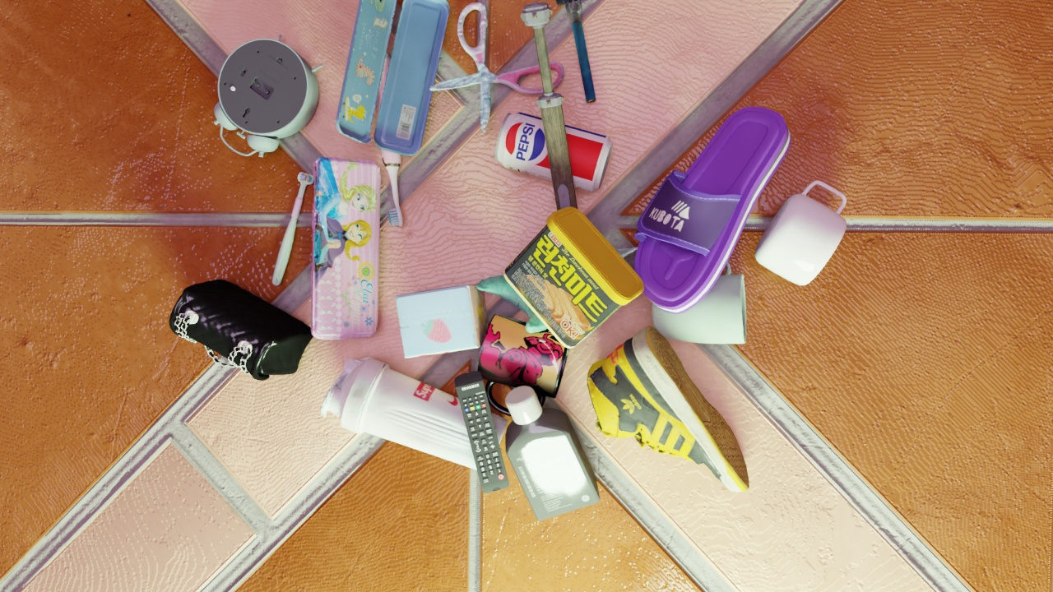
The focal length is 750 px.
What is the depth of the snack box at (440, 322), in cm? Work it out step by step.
Opposite edges: (399, 327), (485, 315)
Real span across the view ~ 10.8 cm
Span in pixels = sqrt((485 - 399)**2 + (327 - 315)**2) = 87 px
Distance = focal length * real span / span in pixels = 750 * 10.8 / 87 = 93.1 cm
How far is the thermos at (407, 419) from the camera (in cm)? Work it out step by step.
Opposite edges: (321, 408), (473, 455)
Real span across the view ~ 20.1 cm
Span in pixels = sqrt((473 - 321)**2 + (455 - 408)**2) = 159 px
Distance = focal length * real span / span in pixels = 750 * 20.1 / 159 = 94.8 cm
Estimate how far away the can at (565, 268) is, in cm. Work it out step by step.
Opposite edges: (550, 215), (629, 303)
Real span across the view ~ 13.8 cm
Span in pixels = sqrt((629 - 550)**2 + (303 - 215)**2) = 118 px
Distance = focal length * real span / span in pixels = 750 * 13.8 / 118 = 87.7 cm
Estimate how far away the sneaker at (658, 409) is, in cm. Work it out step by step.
Opposite edges: (627, 339), (737, 492)
Real span across the view ~ 22.7 cm
Span in pixels = sqrt((737 - 627)**2 + (492 - 339)**2) = 188 px
Distance = focal length * real span / span in pixels = 750 * 22.7 / 188 = 90.6 cm
